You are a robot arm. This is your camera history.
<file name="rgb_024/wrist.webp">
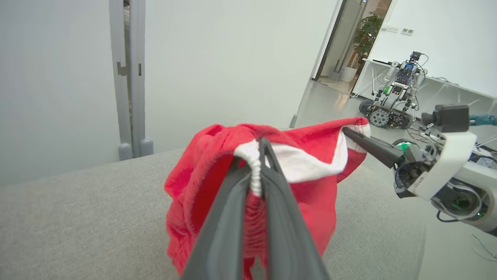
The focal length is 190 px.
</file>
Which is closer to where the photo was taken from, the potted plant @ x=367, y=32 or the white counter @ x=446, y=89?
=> The white counter.
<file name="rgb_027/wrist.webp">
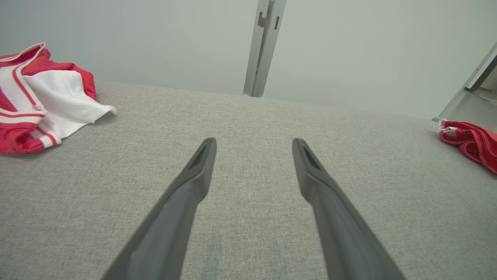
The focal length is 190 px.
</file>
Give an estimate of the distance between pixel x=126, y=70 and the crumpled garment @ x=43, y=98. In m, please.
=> 0.44 metres.
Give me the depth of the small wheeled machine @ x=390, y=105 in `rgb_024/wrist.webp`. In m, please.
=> 2.29 metres.
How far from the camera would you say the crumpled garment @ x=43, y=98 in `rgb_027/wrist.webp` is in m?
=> 0.20 metres.
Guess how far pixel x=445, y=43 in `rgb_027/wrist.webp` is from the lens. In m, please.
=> 0.68 metres.
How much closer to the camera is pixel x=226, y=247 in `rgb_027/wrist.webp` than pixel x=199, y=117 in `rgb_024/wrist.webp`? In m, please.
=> 0.64 metres.
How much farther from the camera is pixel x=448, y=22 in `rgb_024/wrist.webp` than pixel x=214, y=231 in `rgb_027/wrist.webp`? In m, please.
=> 2.31 metres.
